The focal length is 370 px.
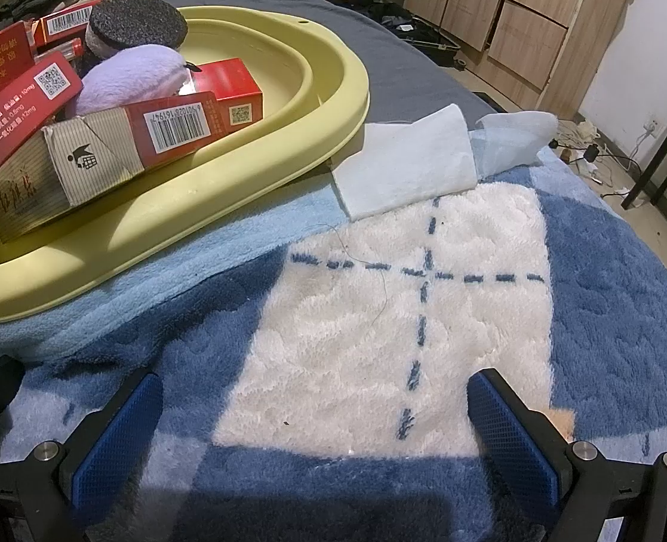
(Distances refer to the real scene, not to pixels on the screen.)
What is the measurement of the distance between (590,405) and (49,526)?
0.143 meters

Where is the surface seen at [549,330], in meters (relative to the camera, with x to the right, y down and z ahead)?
(0.074, 0.020, 0.112)

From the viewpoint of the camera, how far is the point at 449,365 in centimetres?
10.4

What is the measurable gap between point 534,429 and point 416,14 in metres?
2.041

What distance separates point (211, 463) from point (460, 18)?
1.856 meters

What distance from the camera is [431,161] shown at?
0.155 metres

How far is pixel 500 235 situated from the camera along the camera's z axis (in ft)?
0.448

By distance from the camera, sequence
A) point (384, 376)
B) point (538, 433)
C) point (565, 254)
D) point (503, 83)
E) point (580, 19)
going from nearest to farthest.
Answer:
1. point (538, 433)
2. point (384, 376)
3. point (565, 254)
4. point (580, 19)
5. point (503, 83)

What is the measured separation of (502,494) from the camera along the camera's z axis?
0.268ft

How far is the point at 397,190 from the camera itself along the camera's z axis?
0.144m

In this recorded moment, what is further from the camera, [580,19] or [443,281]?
[580,19]

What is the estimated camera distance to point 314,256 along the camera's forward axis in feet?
0.406

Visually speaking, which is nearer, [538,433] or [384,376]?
[538,433]

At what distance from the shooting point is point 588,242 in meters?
0.141

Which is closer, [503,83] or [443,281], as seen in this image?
[443,281]

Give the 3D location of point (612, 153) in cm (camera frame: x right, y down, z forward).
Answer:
(125.3, -50.7, 126.8)

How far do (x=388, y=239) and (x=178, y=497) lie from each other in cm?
10.5

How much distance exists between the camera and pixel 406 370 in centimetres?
10.3

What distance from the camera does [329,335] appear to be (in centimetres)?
10.9

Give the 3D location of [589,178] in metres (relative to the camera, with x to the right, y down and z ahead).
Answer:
(0.918, -0.318, 1.086)

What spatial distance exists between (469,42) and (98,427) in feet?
5.994

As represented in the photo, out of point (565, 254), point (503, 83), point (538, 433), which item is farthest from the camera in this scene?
point (503, 83)
